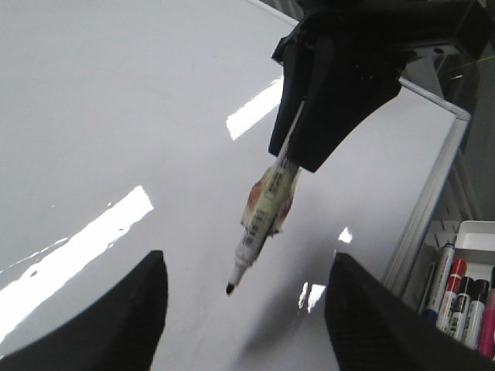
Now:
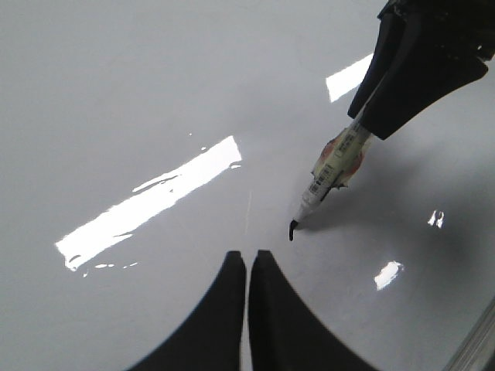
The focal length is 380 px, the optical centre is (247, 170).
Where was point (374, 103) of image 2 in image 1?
moved
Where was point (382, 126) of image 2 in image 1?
moved
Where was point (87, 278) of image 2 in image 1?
out of view
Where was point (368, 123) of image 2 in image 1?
moved
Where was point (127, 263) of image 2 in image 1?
out of view
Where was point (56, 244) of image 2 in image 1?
out of view
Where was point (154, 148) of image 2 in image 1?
[4, 227]
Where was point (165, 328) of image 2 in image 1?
out of view
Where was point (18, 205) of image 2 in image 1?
out of view
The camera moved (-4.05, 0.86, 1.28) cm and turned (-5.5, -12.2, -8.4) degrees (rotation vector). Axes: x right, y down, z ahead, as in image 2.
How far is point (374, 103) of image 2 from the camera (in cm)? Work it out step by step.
Match in image 1: it moved, so can't triangulate
Depth ≈ 22.7 cm
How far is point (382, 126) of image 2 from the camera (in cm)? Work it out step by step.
Match in image 1: it moved, so can't triangulate
Depth ≈ 23.2 cm
